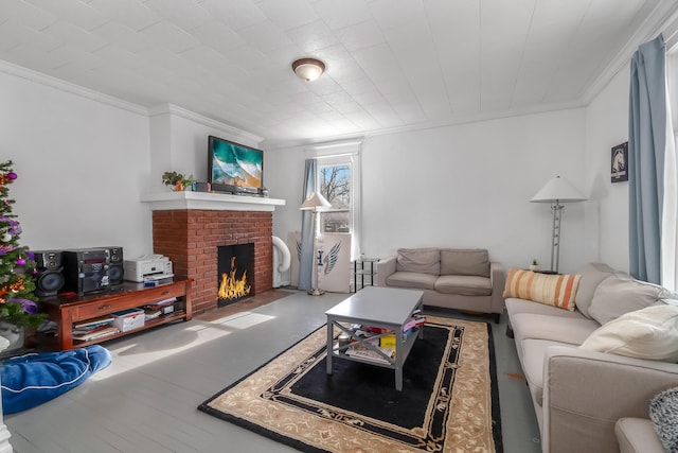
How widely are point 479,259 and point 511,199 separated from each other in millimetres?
898

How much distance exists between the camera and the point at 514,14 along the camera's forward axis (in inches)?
78.7

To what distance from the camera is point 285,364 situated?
2.40m

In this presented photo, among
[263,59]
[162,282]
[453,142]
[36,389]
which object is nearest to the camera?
[36,389]

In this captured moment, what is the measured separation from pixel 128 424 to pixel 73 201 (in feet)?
8.23

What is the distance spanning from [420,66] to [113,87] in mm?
3101

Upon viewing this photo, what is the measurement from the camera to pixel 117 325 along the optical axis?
2842 mm

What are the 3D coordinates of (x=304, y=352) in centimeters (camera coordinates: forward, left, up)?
(261, 30, -111)

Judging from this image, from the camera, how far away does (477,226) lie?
4.11m

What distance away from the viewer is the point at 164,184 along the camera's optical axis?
372 centimetres

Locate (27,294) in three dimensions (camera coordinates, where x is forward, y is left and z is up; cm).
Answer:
(231, 242, -53)

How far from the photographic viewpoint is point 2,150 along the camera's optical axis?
8.66 feet

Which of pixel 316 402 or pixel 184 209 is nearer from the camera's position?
pixel 316 402

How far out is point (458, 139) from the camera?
13.8 ft

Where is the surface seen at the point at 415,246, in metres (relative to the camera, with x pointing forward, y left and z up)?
(4.47, -1.15, -0.30)

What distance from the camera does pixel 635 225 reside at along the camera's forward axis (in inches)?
87.4

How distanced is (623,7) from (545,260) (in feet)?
8.91

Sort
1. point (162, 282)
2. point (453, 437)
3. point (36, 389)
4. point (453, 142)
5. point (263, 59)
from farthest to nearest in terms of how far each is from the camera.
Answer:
1. point (453, 142)
2. point (162, 282)
3. point (263, 59)
4. point (36, 389)
5. point (453, 437)

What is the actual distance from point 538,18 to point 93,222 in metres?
4.46

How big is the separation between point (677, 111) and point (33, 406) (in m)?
4.60

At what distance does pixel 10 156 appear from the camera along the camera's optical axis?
2680 mm

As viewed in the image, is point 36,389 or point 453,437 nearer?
point 453,437

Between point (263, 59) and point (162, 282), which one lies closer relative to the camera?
point (263, 59)
